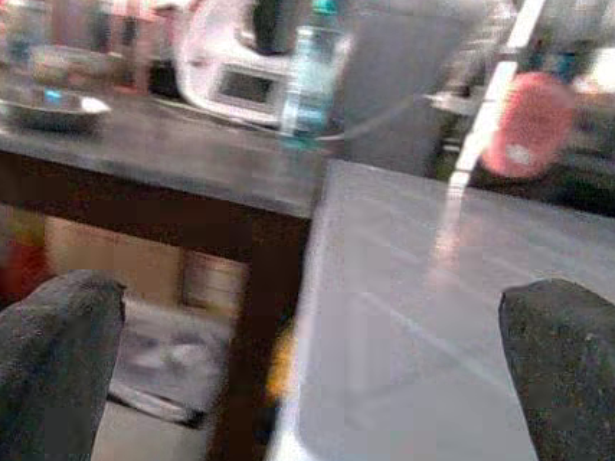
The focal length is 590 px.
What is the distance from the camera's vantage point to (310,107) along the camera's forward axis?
0.91 meters

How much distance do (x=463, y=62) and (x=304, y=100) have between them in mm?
334

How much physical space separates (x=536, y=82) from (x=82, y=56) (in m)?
0.75

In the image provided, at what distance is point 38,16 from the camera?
107.2 cm

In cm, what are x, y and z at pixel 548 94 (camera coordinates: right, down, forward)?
(33.6, -19.1, 86.5)

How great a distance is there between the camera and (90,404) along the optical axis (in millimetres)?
84

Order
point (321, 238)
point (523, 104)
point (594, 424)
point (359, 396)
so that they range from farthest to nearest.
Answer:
point (523, 104)
point (321, 238)
point (359, 396)
point (594, 424)

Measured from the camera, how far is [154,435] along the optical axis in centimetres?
99.7

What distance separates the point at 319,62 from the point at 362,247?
0.45m

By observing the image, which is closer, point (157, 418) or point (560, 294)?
point (560, 294)

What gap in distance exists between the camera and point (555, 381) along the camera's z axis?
0.288 ft

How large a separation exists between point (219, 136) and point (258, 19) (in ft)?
0.82

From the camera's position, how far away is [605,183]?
3.283 feet

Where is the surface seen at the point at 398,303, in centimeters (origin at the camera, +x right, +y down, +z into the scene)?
(6.2, 5.0, 40.8)

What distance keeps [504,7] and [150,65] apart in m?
0.66

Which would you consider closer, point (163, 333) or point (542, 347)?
point (542, 347)

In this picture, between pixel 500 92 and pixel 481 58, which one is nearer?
pixel 500 92

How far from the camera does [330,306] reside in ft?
1.24

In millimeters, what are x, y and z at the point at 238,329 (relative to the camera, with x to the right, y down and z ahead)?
(-87, 122, 712)

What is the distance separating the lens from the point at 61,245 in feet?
3.86

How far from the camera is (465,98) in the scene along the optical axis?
1009mm

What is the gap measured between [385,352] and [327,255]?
0.15 meters

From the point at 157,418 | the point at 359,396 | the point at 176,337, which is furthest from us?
the point at 176,337
